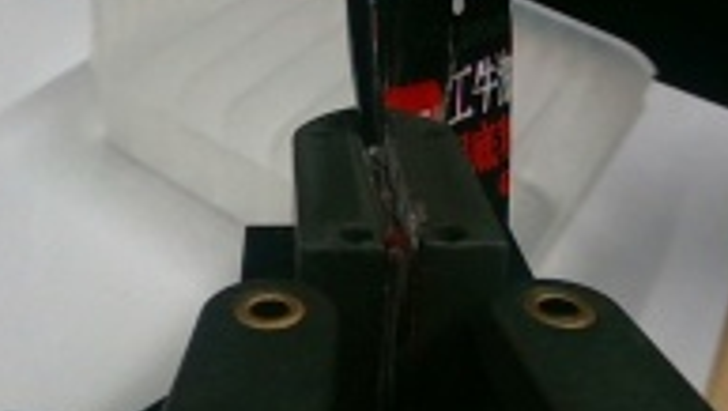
Kindly provide the distance between the surface at (39,397) and the surface at (284,118). Report lengths in centimetres.
18.8
what depth is the surface at (303,262) at
Report lengths in centimetres.
8.0
Please report the distance between the lens and the surface at (201,299). Report lengths in centimetres.
35.2
How far away from the viewer does the surface at (118,213) sit, in centimetres?
37.7
Say whether the surface at (284,118) is located less than 70 centimetres from the camera that shot this. Return a boolean.
True
Is the surface at (529,333) more than 3.5 centimetres from where the picture was taken? Return a boolean.
True
